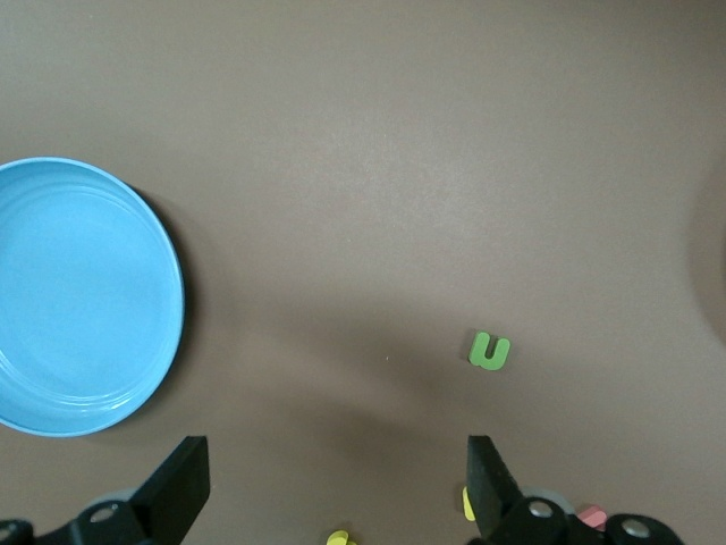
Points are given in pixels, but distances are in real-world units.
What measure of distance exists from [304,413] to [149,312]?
0.136 metres

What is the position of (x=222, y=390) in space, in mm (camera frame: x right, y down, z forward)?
(-107, 84, 326)

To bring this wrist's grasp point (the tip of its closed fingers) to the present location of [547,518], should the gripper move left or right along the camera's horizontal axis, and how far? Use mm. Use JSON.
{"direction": "right", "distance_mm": 52}

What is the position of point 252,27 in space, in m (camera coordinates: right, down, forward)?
(-0.081, -0.177, 0.309)

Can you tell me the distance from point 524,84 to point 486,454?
0.838 ft

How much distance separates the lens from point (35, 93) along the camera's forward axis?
327 millimetres

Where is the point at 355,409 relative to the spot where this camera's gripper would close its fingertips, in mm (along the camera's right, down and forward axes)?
(2, 33, 154)

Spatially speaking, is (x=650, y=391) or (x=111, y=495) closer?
(x=650, y=391)

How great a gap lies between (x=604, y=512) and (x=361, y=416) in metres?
0.181

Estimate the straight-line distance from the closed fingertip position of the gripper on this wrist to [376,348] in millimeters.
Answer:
152

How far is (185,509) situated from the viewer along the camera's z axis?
131 mm

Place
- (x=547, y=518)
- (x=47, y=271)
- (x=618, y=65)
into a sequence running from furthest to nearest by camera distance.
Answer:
1. (x=47, y=271)
2. (x=618, y=65)
3. (x=547, y=518)

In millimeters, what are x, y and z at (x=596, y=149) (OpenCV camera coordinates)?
(154, -86, 293)

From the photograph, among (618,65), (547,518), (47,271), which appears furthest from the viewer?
(47,271)

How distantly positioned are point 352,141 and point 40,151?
238 mm

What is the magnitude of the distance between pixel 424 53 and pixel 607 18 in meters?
0.121

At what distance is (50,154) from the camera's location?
0.329 meters

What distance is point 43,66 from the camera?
0.325 meters

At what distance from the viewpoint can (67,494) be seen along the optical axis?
34.3 centimetres

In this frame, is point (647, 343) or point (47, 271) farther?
point (47, 271)

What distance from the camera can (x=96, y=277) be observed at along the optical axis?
325mm

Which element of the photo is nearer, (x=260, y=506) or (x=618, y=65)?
(x=618, y=65)

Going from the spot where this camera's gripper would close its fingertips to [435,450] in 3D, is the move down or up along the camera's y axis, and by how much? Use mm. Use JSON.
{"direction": "down", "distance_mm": 62}

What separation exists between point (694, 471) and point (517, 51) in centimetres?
31.1

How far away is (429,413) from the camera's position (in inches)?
12.35

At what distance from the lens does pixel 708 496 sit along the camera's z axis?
0.300 metres

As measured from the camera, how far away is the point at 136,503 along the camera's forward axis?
4.44 inches
